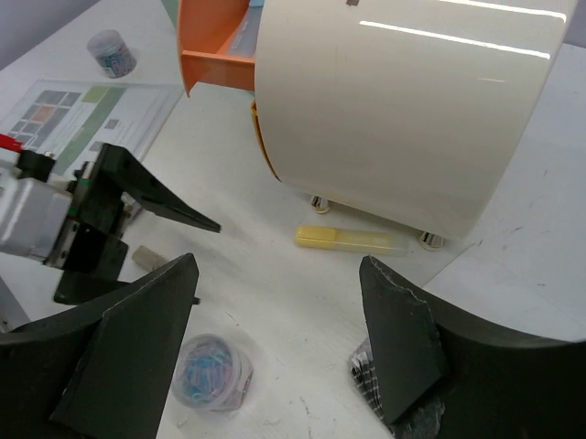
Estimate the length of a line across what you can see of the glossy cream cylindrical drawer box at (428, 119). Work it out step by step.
Actual size ≈ 16.6 cm
Edge pixels: (258, 119), (528, 119)
Size in pixels = 528 − 258 = 270 px
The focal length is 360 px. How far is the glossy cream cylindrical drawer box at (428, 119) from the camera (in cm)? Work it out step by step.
Depth = focal length × actual size / size in pixels = 360 × 16.6 / 270 = 22.1 cm
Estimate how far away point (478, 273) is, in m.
0.34
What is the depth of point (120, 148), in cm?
26.5
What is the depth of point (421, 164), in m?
0.22
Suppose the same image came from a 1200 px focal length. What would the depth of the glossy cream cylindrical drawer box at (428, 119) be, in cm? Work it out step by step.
Depth = focal length × actual size / size in pixels = 1200 × 16.6 / 270 = 73.8 cm
